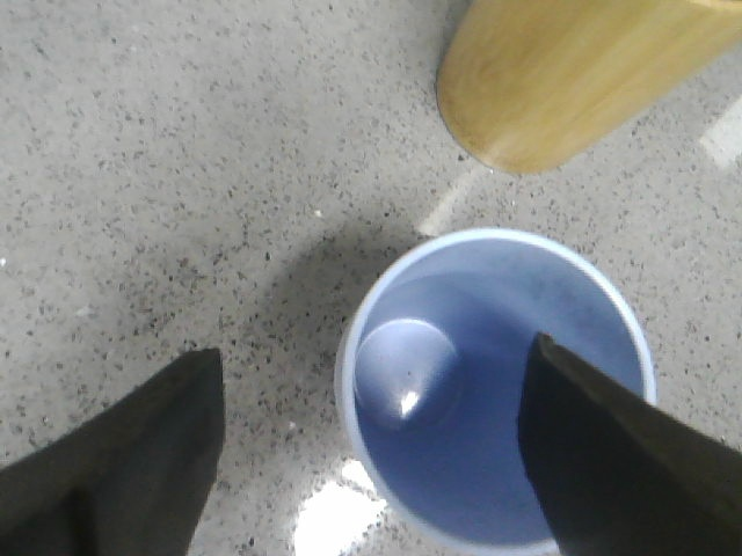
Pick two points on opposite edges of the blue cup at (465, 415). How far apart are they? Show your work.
Physical size: about 7.5 cm
Edge pixels: (401, 513), (574, 253)
Apparent size = sqrt((574 - 401)^2 + (513 - 253)^2) = 312 px
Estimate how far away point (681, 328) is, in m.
0.263
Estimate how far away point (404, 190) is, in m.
0.255
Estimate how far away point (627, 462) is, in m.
0.079
